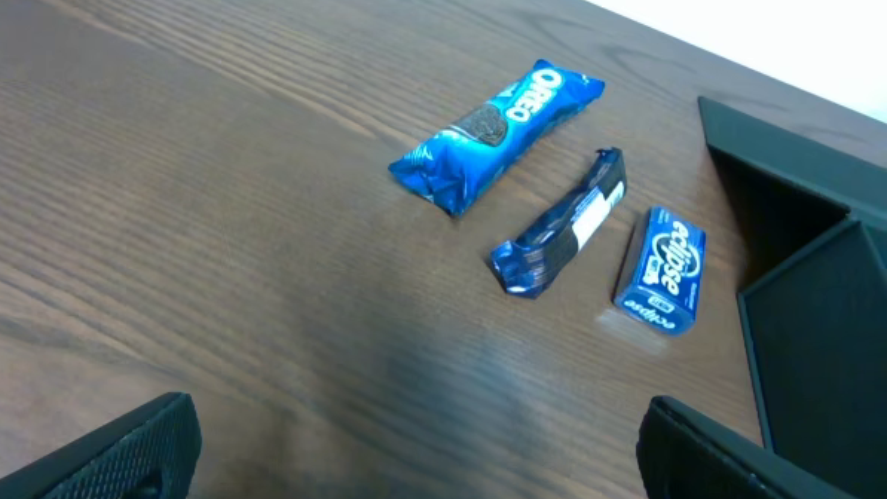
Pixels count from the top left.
Within the frame, could more equal-width items be lined up side by side to the right of the blue Eclipse gum box at [660, 275] than to its left?
a) no
b) yes
a
Say the blue Eclipse gum box at [660, 275] is blown leftward. Does it drift toward the middle or the edge of the image?
a) the middle
b) the edge
a
